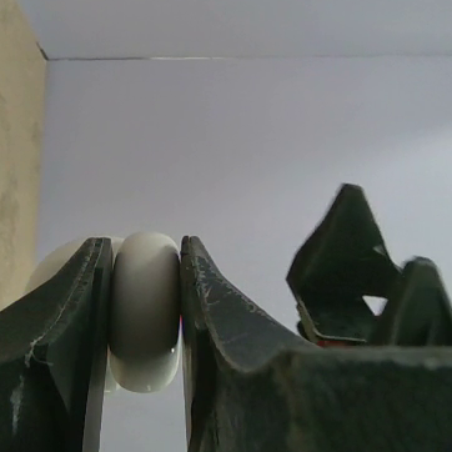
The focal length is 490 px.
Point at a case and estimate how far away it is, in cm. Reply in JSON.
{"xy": [146, 314], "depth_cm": 13.0}
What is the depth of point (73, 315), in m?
0.086
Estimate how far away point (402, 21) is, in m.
0.826
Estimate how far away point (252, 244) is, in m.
0.831
